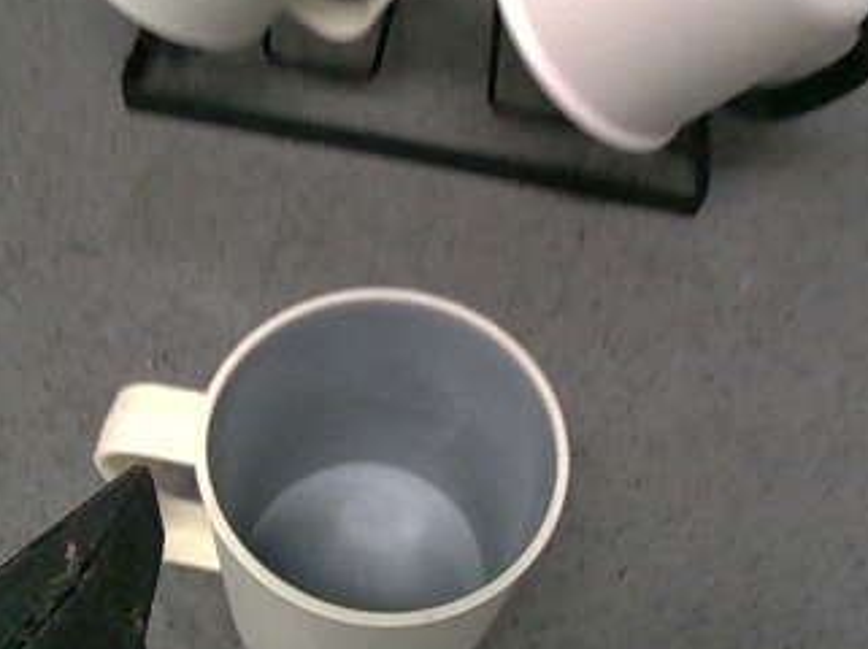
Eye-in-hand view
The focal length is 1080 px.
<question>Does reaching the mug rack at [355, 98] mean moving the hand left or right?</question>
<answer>left</answer>
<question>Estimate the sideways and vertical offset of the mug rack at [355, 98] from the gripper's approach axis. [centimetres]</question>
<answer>left by 6.5, down by 9.0</answer>
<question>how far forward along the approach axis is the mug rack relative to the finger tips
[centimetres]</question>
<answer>32.1</answer>
